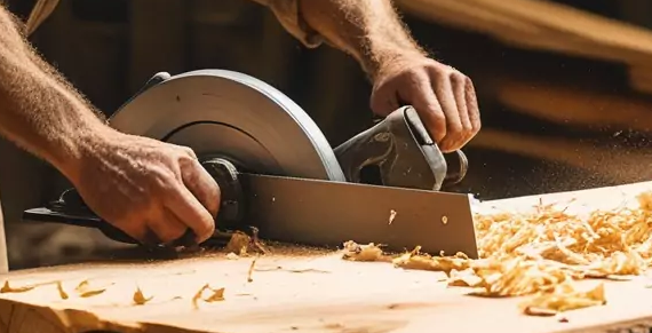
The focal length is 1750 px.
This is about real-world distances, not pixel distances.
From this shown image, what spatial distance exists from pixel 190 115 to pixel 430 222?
0.42 m

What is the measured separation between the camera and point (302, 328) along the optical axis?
1.98 m

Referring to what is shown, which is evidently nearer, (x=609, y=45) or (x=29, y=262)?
(x=609, y=45)

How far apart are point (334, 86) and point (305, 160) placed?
3176mm

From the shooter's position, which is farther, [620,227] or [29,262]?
[29,262]

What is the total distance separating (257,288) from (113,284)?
0.19 m

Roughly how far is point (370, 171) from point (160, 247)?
1.52 ft

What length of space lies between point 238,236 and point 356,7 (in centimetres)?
70

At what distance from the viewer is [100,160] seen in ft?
7.90

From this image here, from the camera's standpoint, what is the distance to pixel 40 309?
7.04ft

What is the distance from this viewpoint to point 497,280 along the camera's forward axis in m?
2.18

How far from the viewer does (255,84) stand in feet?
8.46

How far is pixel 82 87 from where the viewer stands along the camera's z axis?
6.08m

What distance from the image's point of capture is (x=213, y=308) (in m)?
2.11

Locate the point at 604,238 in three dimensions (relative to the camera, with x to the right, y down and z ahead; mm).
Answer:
(395, 103, 2476)

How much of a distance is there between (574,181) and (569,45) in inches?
16.2

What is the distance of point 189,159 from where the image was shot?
2.43 metres

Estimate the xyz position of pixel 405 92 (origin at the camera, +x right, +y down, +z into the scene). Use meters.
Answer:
(0.13, -0.12, 2.83)

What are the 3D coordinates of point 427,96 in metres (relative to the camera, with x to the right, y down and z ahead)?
(0.16, -0.11, 2.79)

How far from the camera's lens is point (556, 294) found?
210cm

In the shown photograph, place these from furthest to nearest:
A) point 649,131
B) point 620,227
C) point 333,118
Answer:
point 333,118 → point 649,131 → point 620,227

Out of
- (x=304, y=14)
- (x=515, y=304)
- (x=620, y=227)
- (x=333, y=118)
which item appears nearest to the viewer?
(x=515, y=304)

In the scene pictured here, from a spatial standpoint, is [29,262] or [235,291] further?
[29,262]
